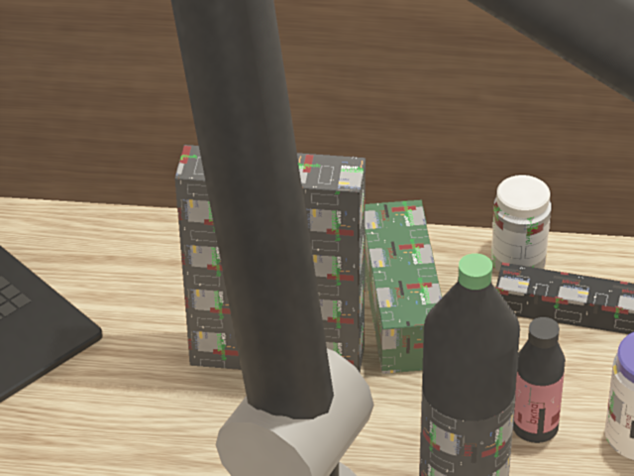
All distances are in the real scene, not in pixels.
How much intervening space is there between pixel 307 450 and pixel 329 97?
84.7cm

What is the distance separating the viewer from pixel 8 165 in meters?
2.716

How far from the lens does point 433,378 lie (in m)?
1.858

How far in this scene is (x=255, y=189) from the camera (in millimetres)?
1658

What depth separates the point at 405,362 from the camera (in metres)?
2.121

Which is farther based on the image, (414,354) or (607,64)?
(414,354)

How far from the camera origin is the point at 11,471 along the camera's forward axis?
2.037 meters

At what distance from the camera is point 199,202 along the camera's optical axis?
1.984m

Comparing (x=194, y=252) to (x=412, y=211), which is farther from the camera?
(x=412, y=211)

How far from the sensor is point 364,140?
2619 millimetres

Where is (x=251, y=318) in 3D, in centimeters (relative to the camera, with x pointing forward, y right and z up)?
(175.3, -5.7, -7.0)

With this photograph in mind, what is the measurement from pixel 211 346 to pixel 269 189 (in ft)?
1.592

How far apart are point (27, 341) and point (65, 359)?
47 mm

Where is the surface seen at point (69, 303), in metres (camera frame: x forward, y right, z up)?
(2.197, -0.267, -0.071)

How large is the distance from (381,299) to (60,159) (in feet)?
2.399

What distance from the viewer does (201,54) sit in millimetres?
1580

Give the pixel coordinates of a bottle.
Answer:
(469, 378)

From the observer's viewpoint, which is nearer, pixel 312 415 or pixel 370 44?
pixel 312 415
